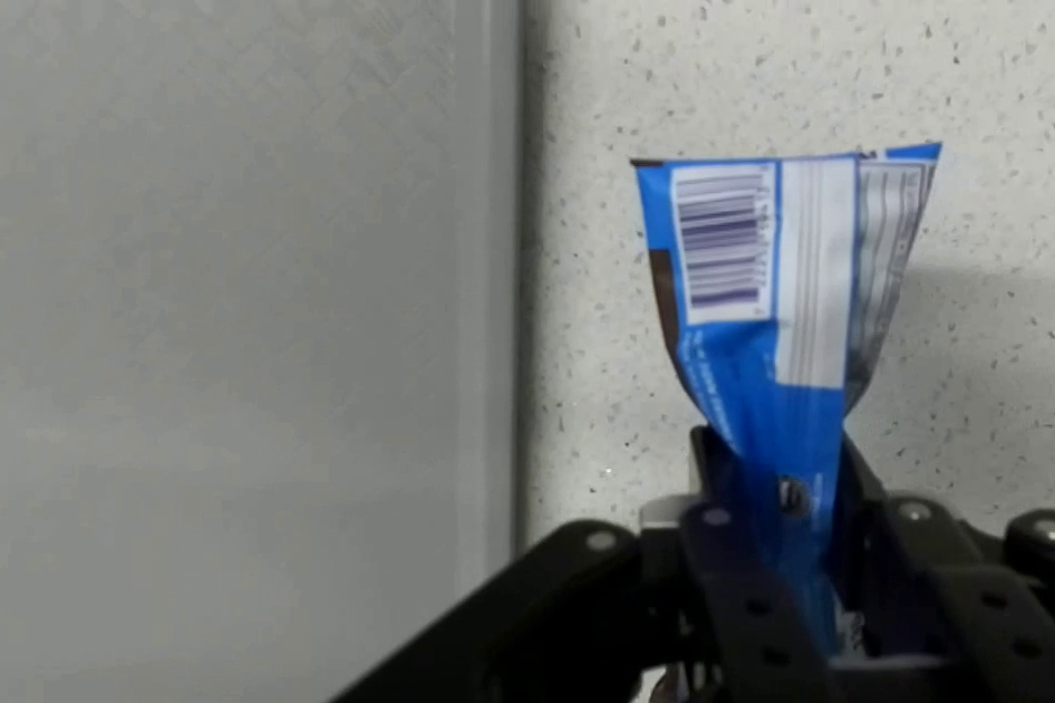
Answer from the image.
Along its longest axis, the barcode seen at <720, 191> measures 3 cm.
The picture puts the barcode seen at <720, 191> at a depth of 14 cm.
